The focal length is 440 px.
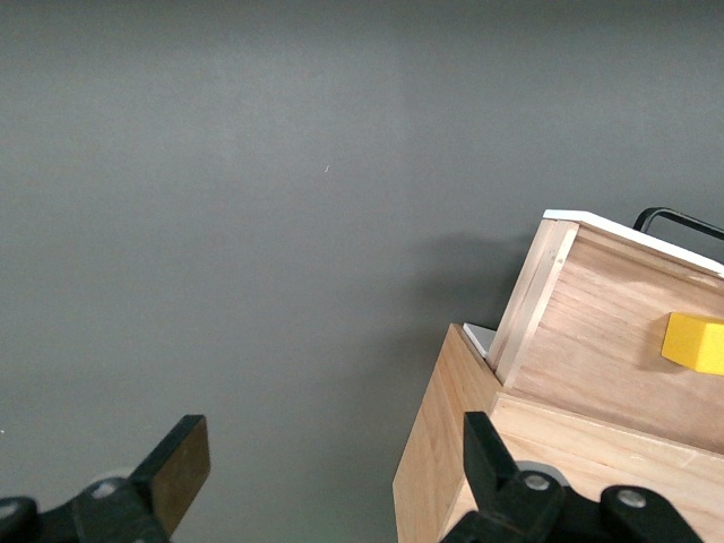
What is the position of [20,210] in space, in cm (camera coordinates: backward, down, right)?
(-54.3, -8.2, -43.1)

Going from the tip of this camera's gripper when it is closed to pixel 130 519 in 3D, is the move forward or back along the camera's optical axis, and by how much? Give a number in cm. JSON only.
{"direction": "back", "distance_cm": 7.0}

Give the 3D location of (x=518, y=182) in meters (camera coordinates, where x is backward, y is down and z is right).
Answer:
(-0.541, -0.116, 0.189)

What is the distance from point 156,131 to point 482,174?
39.9 cm

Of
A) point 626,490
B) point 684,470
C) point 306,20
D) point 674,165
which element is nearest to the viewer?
point 626,490

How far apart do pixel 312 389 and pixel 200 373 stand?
15.3cm

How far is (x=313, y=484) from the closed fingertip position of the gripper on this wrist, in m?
0.53

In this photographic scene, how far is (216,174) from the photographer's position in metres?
0.54

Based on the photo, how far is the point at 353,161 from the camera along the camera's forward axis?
1.751 feet

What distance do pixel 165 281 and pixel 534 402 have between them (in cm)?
45.7

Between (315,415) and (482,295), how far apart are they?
28.1 centimetres

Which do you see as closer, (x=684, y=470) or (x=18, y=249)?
(x=684, y=470)

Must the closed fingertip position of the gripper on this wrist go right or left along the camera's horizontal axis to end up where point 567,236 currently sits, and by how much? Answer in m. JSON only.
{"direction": "right", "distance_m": 0.187}

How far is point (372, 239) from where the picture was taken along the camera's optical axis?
55.4 centimetres

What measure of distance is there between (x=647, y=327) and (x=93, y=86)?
68.0cm

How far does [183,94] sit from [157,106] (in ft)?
0.12

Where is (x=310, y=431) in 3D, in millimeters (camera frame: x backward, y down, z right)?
(-612, 217, -77)

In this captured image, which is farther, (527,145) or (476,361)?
(527,145)

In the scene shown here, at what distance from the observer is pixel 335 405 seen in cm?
60.4

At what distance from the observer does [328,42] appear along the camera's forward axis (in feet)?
1.66

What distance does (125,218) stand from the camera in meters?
0.55

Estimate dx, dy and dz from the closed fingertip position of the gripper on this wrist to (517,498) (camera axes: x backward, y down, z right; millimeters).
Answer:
(64, -11, 45)

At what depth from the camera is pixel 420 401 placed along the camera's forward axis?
60.2 cm

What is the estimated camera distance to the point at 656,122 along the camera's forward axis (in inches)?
20.73

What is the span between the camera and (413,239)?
555 mm

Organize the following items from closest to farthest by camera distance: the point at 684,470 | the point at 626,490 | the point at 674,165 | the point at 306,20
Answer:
the point at 626,490 < the point at 684,470 < the point at 306,20 < the point at 674,165

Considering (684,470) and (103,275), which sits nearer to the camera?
(684,470)
